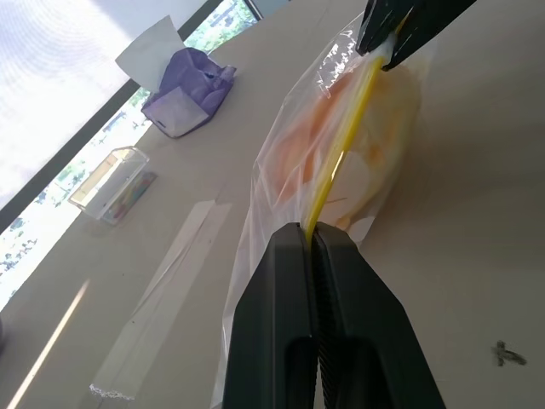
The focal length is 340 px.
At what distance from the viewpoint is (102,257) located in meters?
0.390

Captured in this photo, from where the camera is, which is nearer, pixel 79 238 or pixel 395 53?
pixel 395 53

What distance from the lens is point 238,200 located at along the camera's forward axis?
0.892 ft

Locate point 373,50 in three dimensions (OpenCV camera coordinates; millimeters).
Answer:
(34, -54, 113)

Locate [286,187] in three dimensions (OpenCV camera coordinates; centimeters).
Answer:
(0.6, -1.0, 15.4)

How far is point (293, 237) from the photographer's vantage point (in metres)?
0.086

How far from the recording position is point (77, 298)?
35.9 cm

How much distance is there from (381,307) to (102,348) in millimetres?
261

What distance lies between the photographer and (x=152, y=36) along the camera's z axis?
0.461 meters

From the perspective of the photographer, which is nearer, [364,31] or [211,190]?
[364,31]

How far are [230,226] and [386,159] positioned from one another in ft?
0.439

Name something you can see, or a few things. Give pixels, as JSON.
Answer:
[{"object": "clear plastic bag", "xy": [281, 195]}]

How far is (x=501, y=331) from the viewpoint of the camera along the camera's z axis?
0.106m

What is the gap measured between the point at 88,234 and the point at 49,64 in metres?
0.476

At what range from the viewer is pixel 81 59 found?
0.752m

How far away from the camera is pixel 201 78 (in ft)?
1.494

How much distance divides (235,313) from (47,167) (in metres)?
0.823

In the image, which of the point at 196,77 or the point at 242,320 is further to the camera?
the point at 196,77
